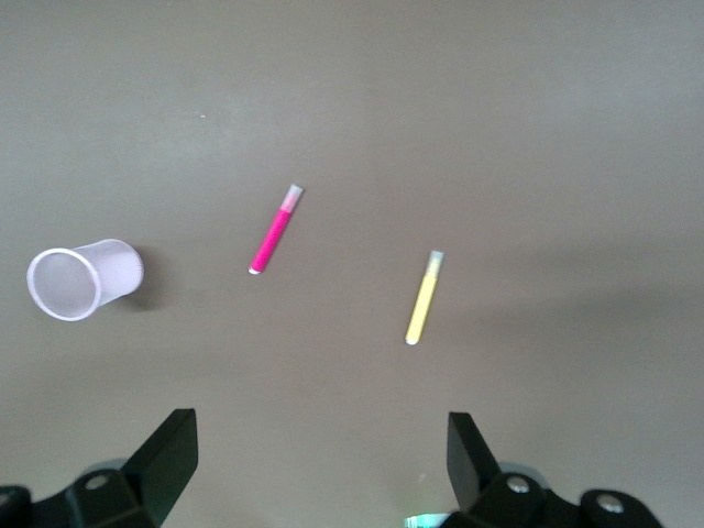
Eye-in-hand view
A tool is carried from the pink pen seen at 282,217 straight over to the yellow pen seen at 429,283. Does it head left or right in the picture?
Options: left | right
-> right
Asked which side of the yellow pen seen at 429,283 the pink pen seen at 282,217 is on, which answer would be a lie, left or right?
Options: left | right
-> right
